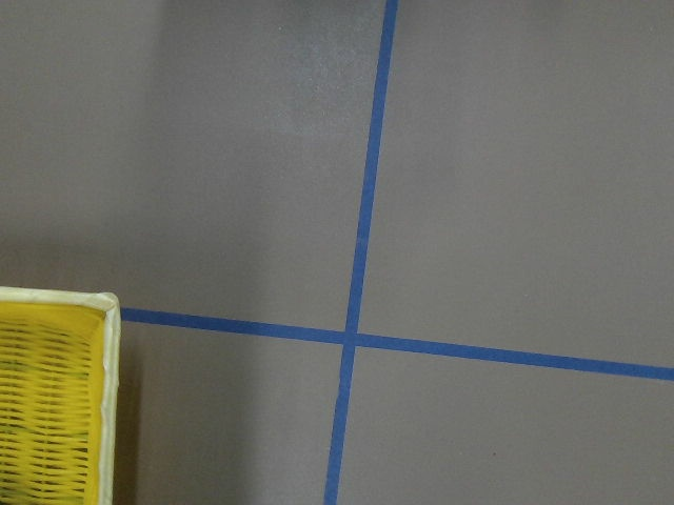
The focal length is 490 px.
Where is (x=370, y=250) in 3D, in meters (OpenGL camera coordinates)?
(0.027, 0.000, -0.395)

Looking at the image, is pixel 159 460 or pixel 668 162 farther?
pixel 668 162

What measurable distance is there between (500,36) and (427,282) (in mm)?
222

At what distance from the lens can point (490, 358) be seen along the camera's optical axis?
1.299 ft

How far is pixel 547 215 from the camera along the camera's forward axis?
40.8 centimetres

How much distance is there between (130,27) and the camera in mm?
395

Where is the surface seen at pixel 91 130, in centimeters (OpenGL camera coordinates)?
(-19.6, 9.5, -38.6)

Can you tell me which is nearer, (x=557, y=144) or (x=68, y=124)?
(x=68, y=124)

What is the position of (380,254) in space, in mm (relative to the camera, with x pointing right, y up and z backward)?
(35, -3, -396)

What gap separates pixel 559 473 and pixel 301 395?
0.219 m

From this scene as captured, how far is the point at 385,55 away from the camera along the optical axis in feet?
1.342

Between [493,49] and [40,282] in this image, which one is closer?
[40,282]

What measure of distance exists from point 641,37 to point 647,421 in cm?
33.2

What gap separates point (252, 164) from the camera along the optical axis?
393 mm

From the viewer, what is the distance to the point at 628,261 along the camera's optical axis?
0.411 metres

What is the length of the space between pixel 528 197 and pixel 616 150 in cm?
9.0

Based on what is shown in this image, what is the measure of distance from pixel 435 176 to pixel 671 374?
25.9 cm

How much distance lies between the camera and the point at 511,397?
39.5cm

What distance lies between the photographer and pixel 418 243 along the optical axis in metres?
0.398

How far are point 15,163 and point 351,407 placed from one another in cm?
32.7

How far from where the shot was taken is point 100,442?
0.301m
